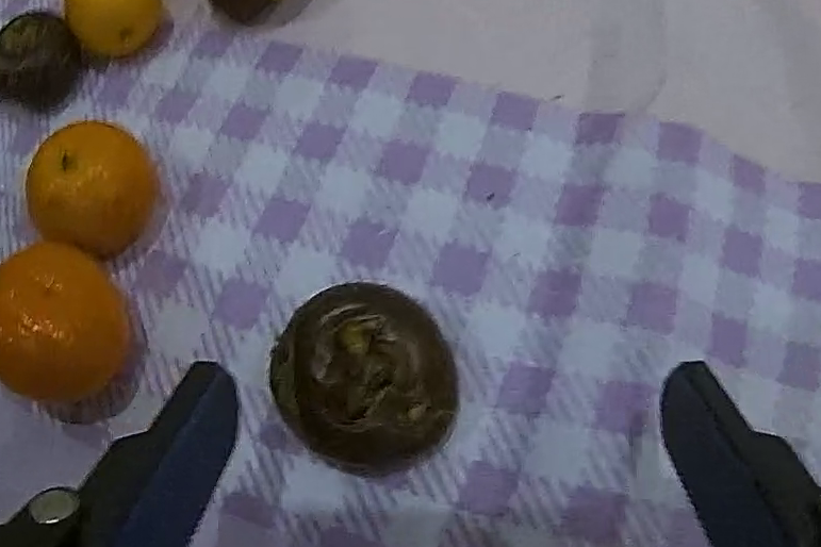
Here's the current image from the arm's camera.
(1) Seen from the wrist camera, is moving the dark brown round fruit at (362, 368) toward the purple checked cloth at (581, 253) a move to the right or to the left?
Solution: right
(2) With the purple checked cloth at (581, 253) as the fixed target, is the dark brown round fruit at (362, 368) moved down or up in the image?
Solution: up
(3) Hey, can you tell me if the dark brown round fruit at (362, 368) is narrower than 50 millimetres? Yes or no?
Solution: yes
